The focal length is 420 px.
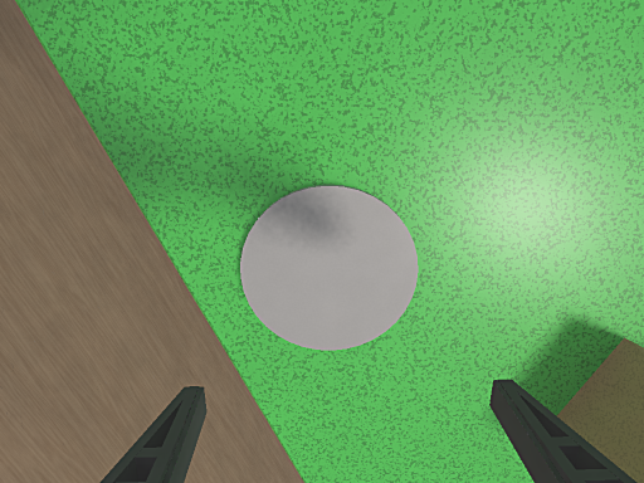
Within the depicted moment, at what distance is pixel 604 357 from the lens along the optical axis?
0.228 meters

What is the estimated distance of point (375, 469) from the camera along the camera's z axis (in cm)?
25.3

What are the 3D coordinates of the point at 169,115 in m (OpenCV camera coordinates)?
(-0.068, -0.056, 0.188)

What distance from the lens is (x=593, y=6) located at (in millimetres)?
174

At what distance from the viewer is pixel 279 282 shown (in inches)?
8.25

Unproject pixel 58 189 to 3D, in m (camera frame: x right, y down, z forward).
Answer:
(-0.399, -0.079, 0.643)

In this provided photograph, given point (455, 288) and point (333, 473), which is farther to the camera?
point (333, 473)

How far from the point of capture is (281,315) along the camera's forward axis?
21.5 cm

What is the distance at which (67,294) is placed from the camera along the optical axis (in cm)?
57.6

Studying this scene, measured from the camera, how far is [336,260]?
206mm

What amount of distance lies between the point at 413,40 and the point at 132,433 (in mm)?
617

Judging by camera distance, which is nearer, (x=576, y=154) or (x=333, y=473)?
(x=576, y=154)

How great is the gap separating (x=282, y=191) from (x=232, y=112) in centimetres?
4.1

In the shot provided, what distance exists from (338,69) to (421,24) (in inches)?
1.51

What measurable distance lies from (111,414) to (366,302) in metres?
0.505

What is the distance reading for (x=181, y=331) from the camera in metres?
0.813

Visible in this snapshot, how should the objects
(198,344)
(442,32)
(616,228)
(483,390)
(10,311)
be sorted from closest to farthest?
(442,32) < (616,228) < (483,390) < (10,311) < (198,344)

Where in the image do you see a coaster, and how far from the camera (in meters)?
(328, 267), 0.207 meters
